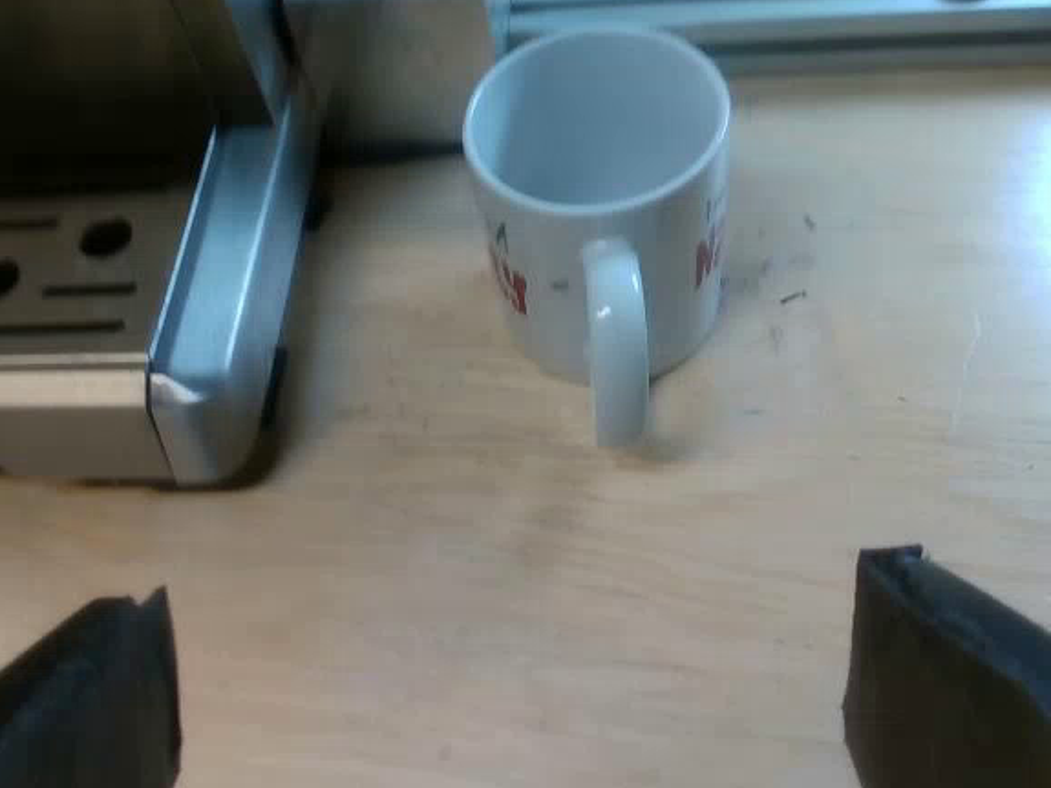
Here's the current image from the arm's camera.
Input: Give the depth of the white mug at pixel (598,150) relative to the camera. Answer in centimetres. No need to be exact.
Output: Around 40 cm.
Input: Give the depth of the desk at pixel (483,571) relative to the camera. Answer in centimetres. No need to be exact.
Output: Around 37 cm.
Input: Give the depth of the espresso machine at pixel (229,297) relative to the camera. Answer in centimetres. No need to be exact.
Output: Around 38 cm.
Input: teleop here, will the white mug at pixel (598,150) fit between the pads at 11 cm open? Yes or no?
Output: Yes.
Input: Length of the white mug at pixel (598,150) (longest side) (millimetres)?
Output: 119 mm end to end.
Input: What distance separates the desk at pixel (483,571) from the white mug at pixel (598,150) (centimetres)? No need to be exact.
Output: It's about 16 cm.
